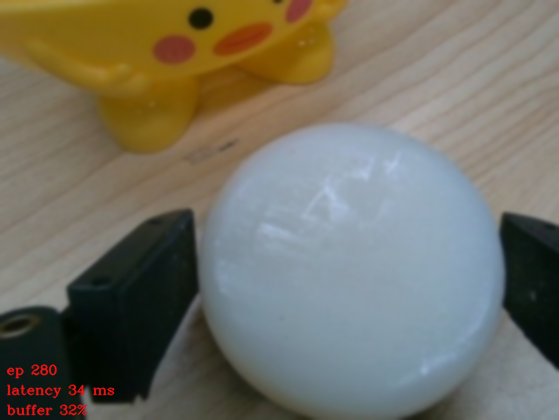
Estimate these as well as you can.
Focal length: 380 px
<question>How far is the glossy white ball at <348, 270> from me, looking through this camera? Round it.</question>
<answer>3 inches</answer>
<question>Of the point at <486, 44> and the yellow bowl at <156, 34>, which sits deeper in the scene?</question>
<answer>the point at <486, 44></answer>
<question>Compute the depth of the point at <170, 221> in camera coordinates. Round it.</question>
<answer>3 inches</answer>
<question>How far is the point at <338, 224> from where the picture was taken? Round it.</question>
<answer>3 inches</answer>
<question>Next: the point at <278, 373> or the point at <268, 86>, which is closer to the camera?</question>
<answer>the point at <278, 373></answer>
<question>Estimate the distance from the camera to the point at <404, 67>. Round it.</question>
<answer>6 inches</answer>
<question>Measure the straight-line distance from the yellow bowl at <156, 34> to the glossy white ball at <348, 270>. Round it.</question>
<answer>3 inches</answer>
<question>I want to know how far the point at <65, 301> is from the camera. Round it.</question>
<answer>4 inches</answer>
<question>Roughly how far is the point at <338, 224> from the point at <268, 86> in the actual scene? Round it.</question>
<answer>3 inches</answer>
